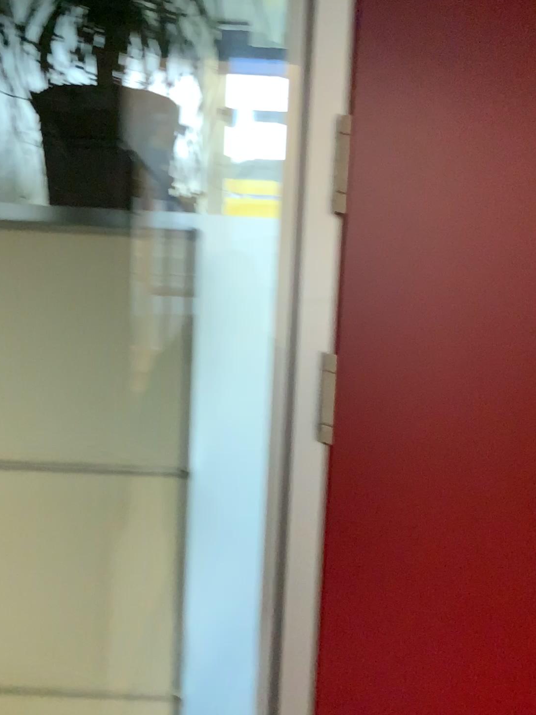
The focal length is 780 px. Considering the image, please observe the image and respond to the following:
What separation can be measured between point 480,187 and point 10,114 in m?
0.77

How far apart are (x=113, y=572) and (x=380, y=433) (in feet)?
1.52

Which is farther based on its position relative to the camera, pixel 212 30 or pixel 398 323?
pixel 212 30

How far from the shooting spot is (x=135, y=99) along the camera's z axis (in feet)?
4.14

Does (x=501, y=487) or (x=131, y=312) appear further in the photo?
(x=131, y=312)

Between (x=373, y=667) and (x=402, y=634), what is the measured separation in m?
0.06

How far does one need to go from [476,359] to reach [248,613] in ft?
1.64

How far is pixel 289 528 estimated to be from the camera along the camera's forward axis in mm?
1072

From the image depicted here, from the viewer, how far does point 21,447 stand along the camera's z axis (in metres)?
1.15

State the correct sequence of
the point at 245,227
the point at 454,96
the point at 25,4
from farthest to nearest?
the point at 25,4, the point at 245,227, the point at 454,96

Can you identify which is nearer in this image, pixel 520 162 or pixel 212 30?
pixel 520 162

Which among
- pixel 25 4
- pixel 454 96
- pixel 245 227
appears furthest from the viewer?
pixel 25 4

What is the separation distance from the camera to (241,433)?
3.70ft

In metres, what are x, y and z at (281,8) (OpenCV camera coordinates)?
(0.02, -0.47, 1.07)

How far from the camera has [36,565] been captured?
46.2 inches

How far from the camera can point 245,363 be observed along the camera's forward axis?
1.12m

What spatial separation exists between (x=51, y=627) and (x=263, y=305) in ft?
1.94

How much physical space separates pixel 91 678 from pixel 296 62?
945 mm

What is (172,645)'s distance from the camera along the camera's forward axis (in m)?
1.18

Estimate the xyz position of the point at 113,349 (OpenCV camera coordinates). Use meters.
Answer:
(-0.23, -0.01, 1.15)

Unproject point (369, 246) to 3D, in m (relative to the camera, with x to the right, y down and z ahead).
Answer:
(0.13, -0.15, 1.02)

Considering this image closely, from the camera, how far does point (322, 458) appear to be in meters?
1.04

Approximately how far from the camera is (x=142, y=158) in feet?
4.17
